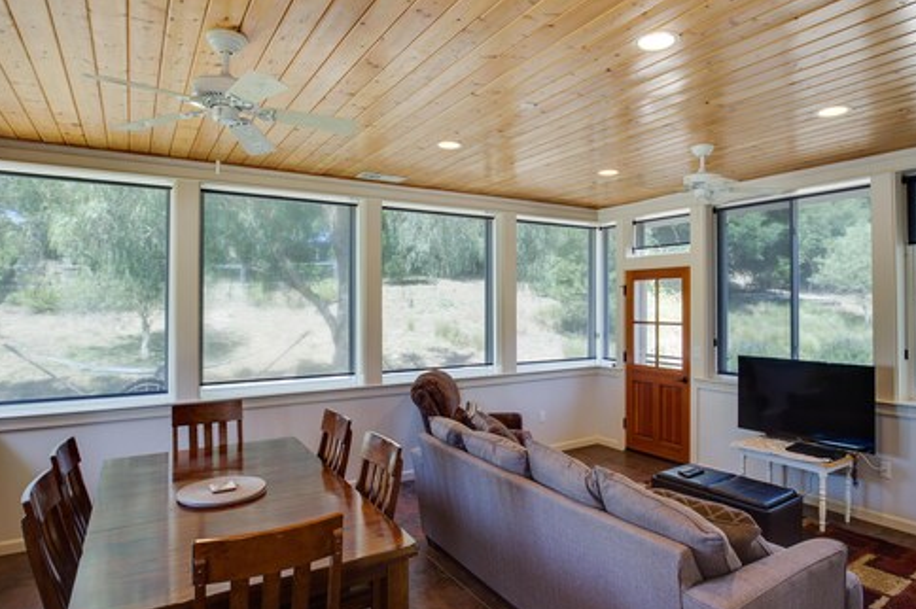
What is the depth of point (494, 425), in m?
3.530
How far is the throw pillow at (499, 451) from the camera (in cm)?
301.0
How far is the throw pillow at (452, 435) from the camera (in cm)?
346.7
